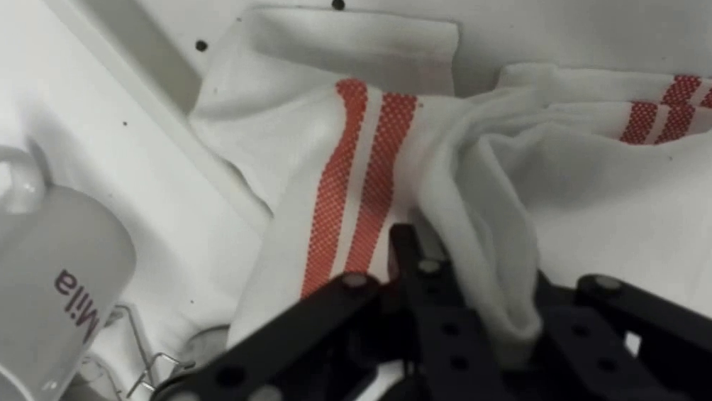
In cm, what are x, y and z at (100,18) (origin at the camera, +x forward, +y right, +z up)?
(21.3, -10.7, 7.6)

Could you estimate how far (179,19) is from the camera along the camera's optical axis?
223 millimetres

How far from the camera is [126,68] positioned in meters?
0.220

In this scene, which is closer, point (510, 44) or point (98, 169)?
point (510, 44)

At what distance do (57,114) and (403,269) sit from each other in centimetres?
20.3

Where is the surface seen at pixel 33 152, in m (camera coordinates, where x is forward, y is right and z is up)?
(0.260, -0.163, 0.024)

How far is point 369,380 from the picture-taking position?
0.123 metres

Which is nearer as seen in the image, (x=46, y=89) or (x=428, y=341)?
(x=428, y=341)

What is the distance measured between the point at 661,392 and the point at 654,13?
0.176 metres

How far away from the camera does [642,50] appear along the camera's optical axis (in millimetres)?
213

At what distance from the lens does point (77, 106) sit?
243 millimetres

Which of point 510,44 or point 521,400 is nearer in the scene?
point 521,400

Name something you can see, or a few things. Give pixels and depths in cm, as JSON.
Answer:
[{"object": "white mug", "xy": [67, 243], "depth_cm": 25.6}, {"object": "white towel", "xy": [330, 165], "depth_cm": 15.4}]

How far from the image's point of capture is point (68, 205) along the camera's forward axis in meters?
0.268

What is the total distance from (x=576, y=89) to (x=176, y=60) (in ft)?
0.550

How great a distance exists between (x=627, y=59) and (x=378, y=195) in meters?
0.134

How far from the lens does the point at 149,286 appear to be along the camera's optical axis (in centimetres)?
30.5

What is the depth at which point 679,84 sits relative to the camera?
16.6 centimetres
